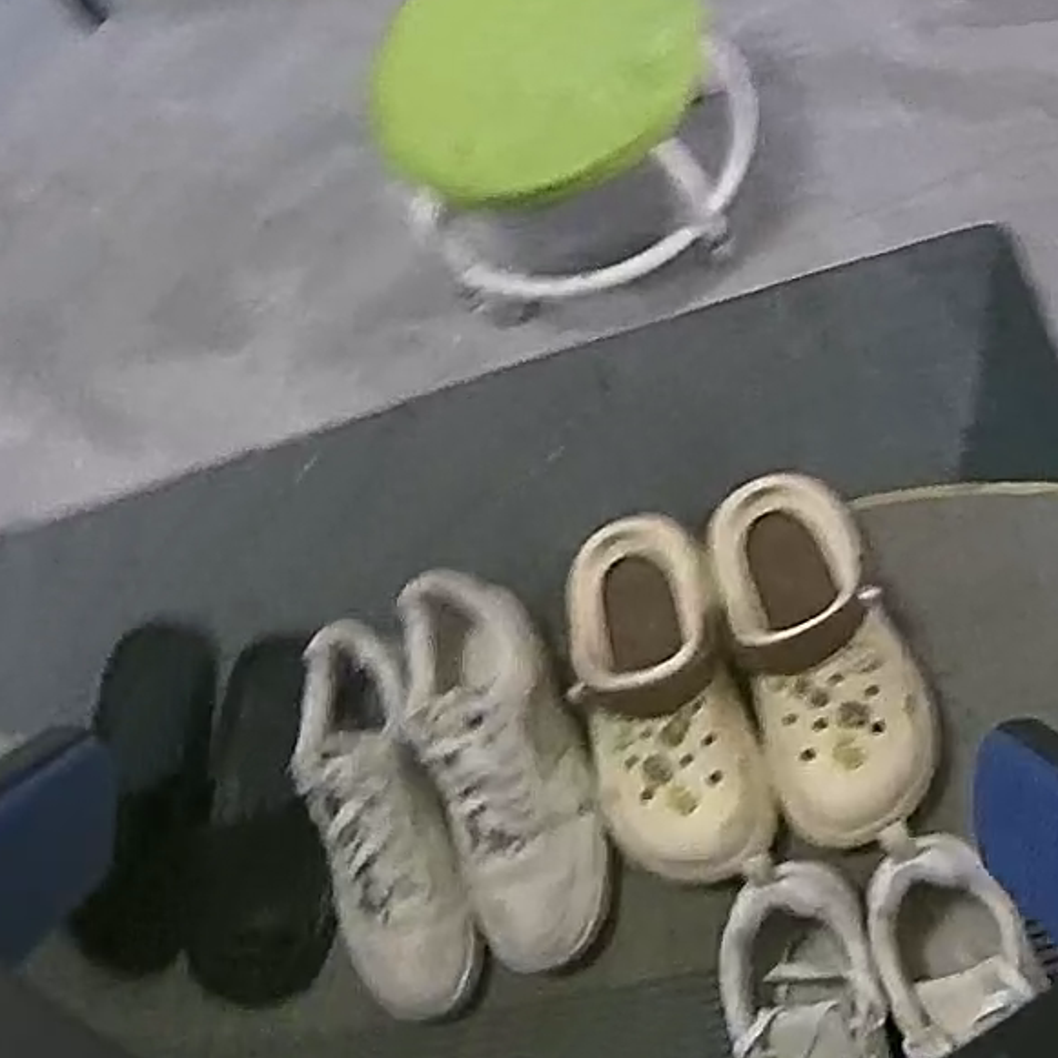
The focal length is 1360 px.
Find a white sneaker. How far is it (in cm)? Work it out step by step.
Pixel: (487, 722)
Opposite edges: (434, 572), (576, 958)
Apparent span = √((576 - 434)² + (958 - 572)²) = 411 px
Physical span ≈ 27.8 cm
Depth = focal length × physical span / apparent span = 1360 × 27.8 / 411 = 92.0 cm
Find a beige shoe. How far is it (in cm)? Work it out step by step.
Pixel: (831, 672)
Opposite edges: (749, 680), (899, 634)
Apparent span = √((899 - 749)² + (680 - 634)²) = 157 px
Physical span ≈ 9.8 cm
Depth = focal length × physical span / apparent span = 1360 × 9.8 / 157 = 84.9 cm
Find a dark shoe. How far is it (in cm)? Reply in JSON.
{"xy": [264, 885], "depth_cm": 91.7}
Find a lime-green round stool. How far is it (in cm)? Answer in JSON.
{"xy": [547, 64], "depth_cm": 95.6}
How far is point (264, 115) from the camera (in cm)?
128.7
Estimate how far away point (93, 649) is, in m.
1.095
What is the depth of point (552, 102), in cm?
94.2
